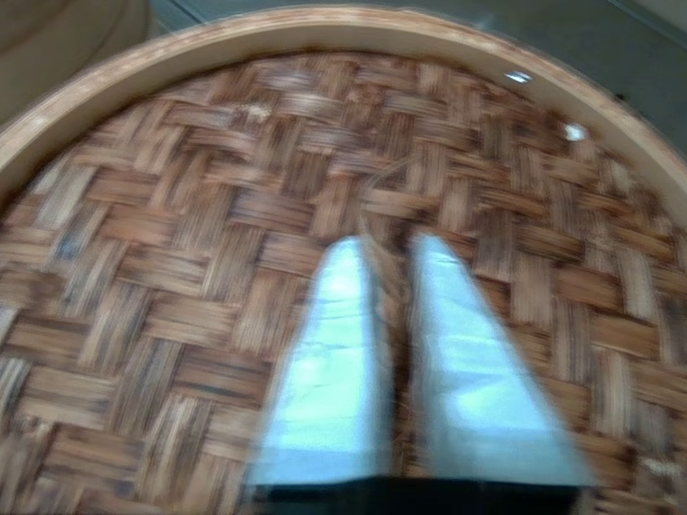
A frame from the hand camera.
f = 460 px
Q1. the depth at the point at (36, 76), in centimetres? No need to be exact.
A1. 23

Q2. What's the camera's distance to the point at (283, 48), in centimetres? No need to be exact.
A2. 18

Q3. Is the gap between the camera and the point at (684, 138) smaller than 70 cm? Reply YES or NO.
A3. YES

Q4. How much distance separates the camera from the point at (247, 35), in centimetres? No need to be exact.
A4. 17

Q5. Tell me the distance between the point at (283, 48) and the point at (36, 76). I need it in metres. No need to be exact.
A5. 0.15

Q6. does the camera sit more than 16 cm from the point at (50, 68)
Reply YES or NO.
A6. YES

